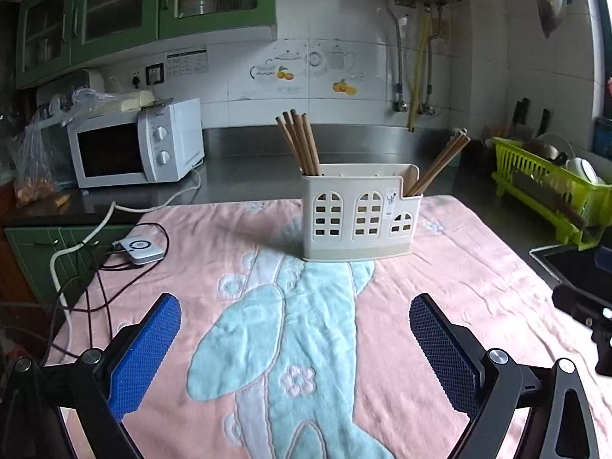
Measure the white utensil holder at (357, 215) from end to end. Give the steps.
True span ≈ 15.7 cm
Endpoints: (362, 163), (362, 259)
Span in pixels = 259 - 163 = 96 px
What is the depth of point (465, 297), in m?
0.36
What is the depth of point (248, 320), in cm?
34.0
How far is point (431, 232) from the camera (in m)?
0.53
